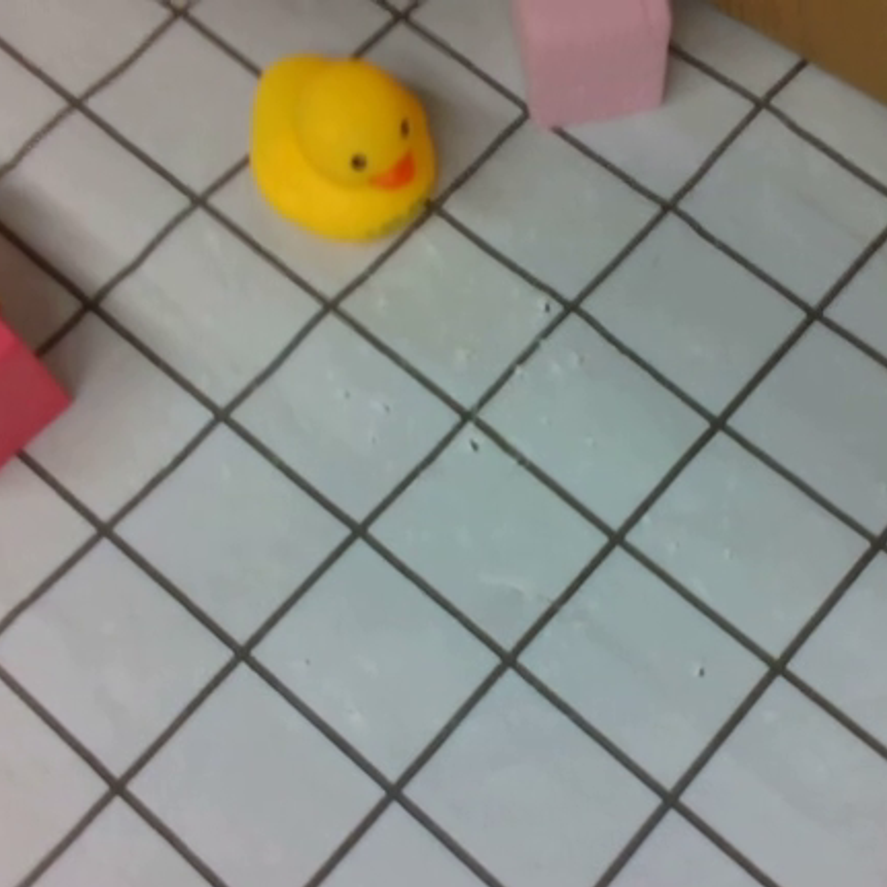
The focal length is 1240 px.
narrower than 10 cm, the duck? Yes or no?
yes

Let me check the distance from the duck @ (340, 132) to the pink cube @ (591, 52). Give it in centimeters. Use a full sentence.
Measured in 3D, the distance from the duck @ (340, 132) to the pink cube @ (591, 52) is 6.7 cm.

